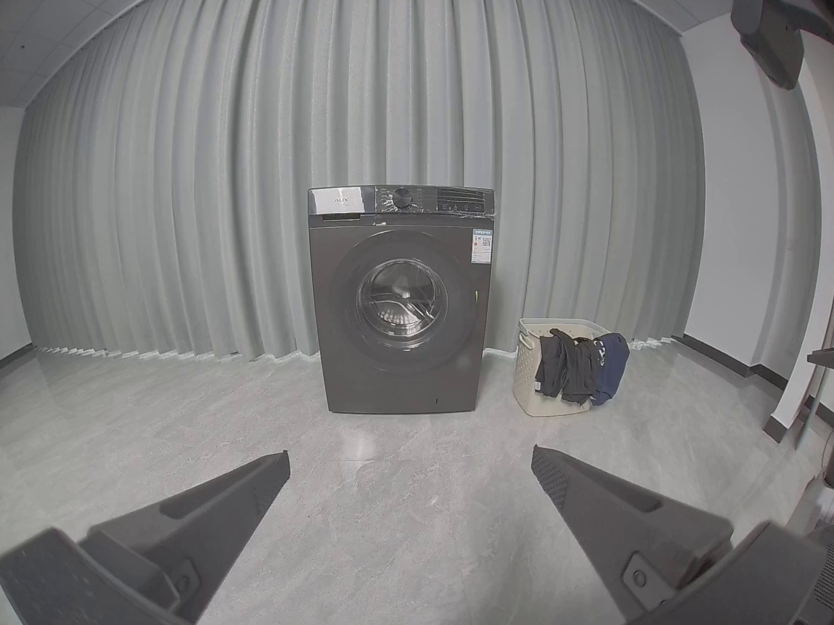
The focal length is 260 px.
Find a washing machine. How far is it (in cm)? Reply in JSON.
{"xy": [400, 254], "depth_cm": 77.3}
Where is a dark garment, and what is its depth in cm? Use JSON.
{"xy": [613, 350], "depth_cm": 80.6}
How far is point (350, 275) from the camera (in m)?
0.783
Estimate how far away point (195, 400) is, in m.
1.007
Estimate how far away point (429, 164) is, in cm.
118.3
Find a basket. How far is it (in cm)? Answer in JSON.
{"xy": [533, 401], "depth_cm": 93.6}
